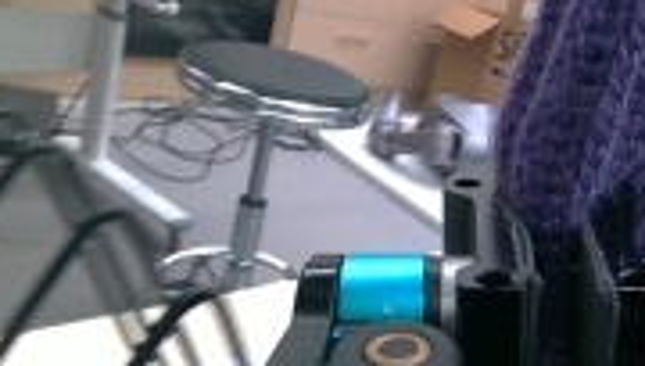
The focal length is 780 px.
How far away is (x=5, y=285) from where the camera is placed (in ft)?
5.448

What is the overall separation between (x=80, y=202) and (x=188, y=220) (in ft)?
0.968

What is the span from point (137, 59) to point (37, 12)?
0.848 metres

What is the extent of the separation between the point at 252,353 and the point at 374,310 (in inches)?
14.88

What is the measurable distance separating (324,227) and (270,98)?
102.2 cm

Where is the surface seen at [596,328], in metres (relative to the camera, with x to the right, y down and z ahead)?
(0.030, 0.016, 0.082)

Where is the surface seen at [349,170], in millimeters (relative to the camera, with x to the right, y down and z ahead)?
(100, -41, 2658)

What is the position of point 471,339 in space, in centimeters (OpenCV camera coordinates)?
(1.6, 1.6, 8.1)

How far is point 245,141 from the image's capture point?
2670 mm

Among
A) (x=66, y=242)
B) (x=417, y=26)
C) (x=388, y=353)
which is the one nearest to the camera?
(x=388, y=353)

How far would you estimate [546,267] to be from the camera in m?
0.095

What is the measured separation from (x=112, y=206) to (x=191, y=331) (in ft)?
5.423

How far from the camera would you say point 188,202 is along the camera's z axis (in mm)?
2156

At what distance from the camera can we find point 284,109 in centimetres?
121.2

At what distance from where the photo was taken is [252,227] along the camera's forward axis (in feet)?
4.737

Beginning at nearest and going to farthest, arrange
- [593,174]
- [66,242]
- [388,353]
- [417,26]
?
[388,353]
[593,174]
[66,242]
[417,26]

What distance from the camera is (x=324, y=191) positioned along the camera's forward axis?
7.967ft

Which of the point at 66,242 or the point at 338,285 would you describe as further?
the point at 66,242

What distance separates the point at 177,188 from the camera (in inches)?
87.44

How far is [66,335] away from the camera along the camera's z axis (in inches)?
16.96

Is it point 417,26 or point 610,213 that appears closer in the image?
point 610,213

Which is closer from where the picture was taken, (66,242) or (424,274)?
(424,274)
